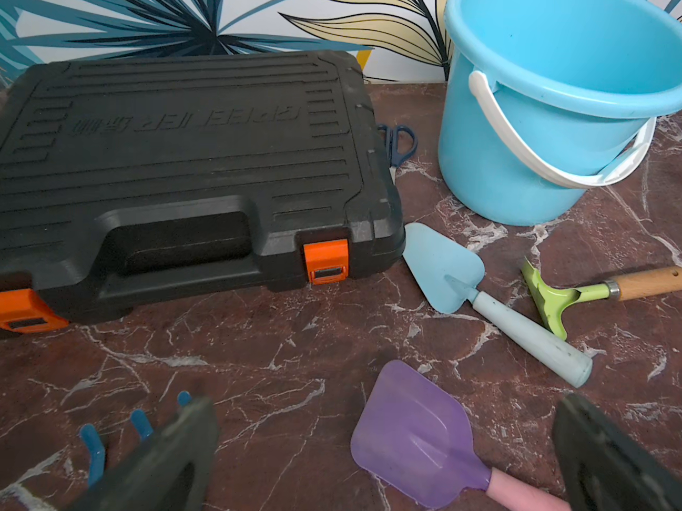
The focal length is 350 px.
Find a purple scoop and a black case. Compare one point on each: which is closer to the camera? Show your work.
Purple scoop: at (411, 441), depth ≈ 26.7 cm
Black case: at (152, 180), depth ≈ 30.1 cm
Compare the depths: 26.7 < 30.1
Closer: purple scoop
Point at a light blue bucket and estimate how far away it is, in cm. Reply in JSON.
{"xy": [572, 62], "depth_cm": 39.9}
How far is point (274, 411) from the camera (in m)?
0.28
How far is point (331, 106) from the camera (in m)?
0.38
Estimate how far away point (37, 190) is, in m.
0.28
